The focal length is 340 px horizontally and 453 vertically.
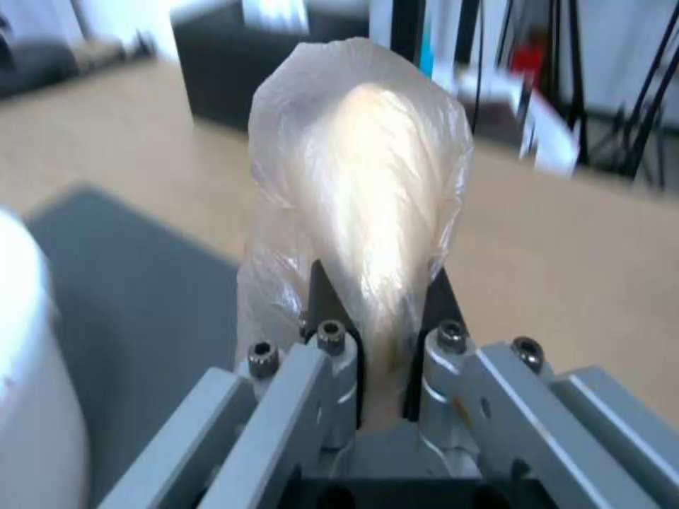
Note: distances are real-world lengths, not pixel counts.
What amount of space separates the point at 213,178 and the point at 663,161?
2399mm

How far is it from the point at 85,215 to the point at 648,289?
480 millimetres

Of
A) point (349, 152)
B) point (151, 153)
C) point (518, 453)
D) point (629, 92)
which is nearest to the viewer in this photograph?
point (518, 453)

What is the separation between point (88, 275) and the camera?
0.28 metres

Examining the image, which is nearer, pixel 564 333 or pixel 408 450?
pixel 408 450

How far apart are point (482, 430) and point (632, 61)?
2.59 meters

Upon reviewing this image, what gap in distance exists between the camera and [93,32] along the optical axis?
675 millimetres

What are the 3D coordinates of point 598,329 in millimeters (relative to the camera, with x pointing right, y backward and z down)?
(175, -232, 38)

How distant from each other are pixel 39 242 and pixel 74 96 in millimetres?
290

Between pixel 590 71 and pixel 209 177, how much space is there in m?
2.49

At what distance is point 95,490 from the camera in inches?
7.16

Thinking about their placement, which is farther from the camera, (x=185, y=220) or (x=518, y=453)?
(x=185, y=220)

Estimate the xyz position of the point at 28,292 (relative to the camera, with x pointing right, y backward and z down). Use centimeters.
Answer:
(-13.6, -14.7, 1.3)

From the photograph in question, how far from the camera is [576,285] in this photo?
10.06 inches

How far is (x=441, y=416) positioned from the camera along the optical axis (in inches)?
3.58

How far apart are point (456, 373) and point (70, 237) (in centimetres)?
35.7

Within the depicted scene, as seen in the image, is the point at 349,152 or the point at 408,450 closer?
the point at 349,152

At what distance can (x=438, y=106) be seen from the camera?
0.13m

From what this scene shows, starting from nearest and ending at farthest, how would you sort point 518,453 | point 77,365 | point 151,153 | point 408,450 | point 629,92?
1. point 518,453
2. point 408,450
3. point 77,365
4. point 151,153
5. point 629,92

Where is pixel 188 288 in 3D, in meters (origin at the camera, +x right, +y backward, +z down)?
(-0.119, -0.267, 0.020)

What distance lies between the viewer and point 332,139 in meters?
0.12

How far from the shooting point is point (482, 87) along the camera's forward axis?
0.76m

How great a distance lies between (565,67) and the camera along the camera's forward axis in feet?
6.75
